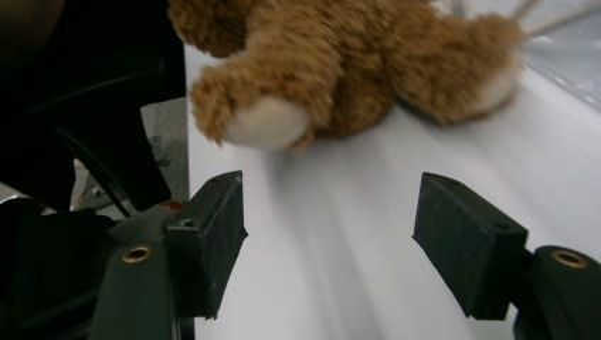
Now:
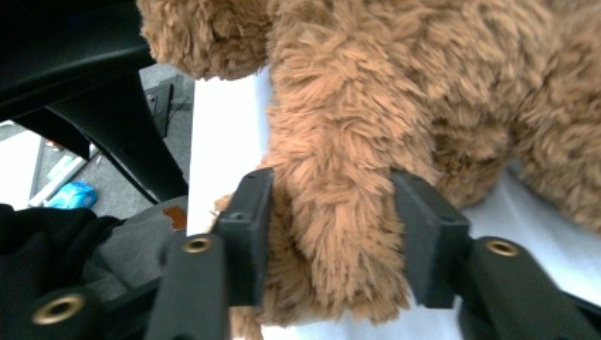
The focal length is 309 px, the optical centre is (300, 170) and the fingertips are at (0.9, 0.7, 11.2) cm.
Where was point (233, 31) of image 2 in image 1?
[226, 16]
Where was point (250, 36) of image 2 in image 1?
[235, 24]
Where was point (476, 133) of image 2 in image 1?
[364, 55]
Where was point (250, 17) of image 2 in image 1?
[236, 12]
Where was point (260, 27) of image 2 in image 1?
[240, 21]
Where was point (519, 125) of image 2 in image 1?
[384, 51]
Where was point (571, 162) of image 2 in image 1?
[408, 62]
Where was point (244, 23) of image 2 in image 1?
[232, 14]
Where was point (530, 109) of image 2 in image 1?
[386, 39]
